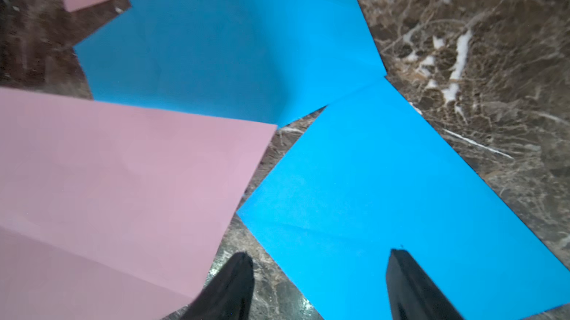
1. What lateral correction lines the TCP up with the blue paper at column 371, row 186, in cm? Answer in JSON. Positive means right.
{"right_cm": 3.9}
